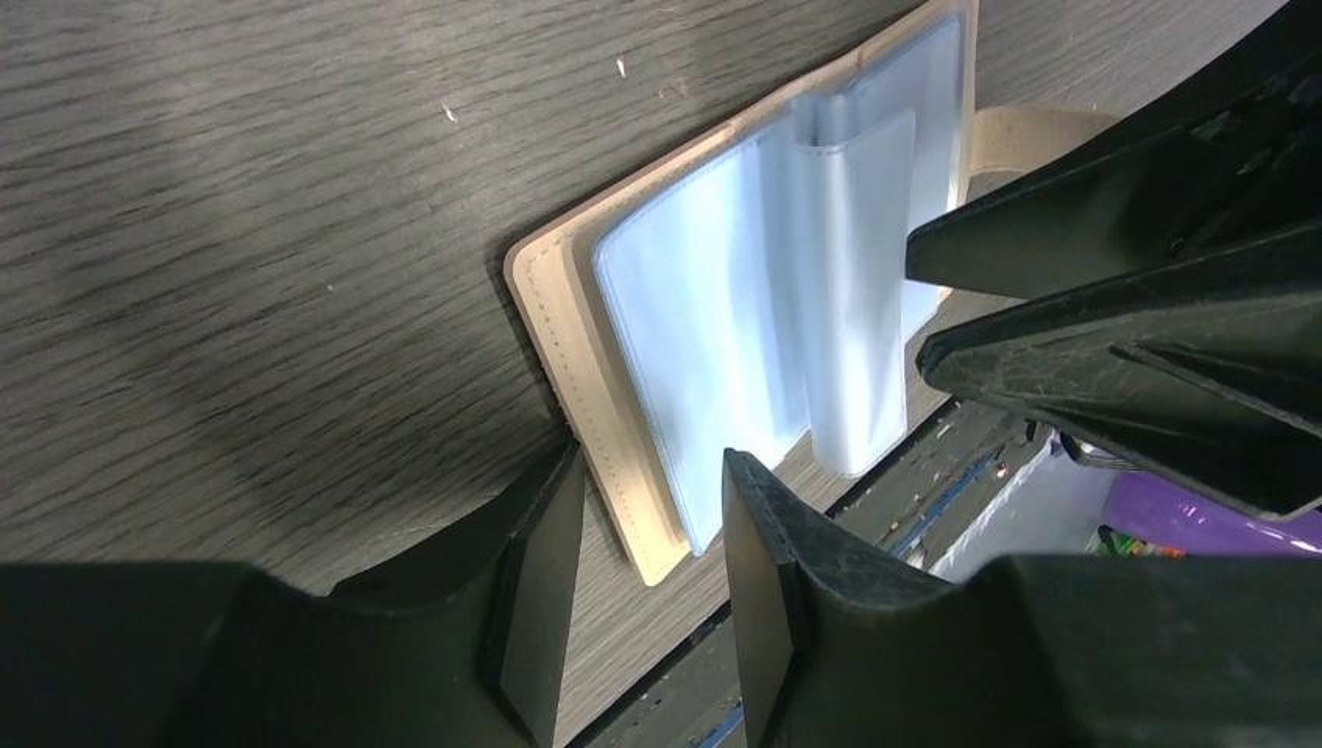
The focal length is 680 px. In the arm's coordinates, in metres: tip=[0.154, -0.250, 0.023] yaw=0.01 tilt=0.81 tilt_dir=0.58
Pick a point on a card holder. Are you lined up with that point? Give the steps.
Card holder: at (569, 351)
Spot straight below the gripper: (627, 446)
Offset right in the picture ≈ -0.014 m
Offset up in the picture ≈ 0.028 m
Picture right, in the arm's axes = (cos(yaw), sin(yaw)) = (cos(0.01), sin(0.01)) = (1.000, 0.010)
Picture up, in the arm's axes = (-sin(yaw), cos(yaw)) = (-0.010, 1.000)
Move = offset right × picture right + offset up × picture up = -0.014 × (1.000, 0.010) + 0.028 × (-0.010, 1.000) = (-0.014, 0.028) m
Goal = tip + move = (0.154, -0.250) + (-0.014, 0.028) = (0.140, -0.222) m
Length of the move = √((-0.014)² + 0.028²) = 0.031 m
Lined up (within 0.02 m)? 0.031 ≥ 0.02, so no
